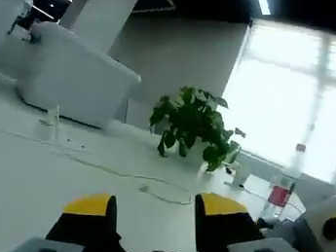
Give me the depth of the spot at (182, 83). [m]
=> Around 3.06 m
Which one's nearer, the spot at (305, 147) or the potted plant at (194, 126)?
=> The spot at (305, 147)
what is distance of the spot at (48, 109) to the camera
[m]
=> Around 0.55 m
